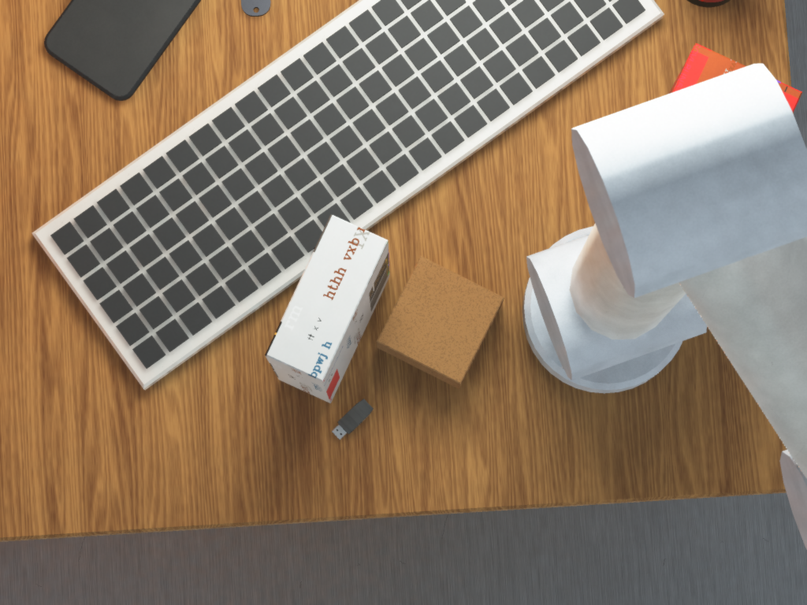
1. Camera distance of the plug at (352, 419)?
1.71m.
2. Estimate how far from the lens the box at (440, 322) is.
1.68m.
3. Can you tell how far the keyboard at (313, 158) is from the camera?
1.72m.
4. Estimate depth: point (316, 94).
1.72m.
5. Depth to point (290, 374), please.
1.61m.
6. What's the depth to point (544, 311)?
1.63m.
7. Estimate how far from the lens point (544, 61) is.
1.73m.
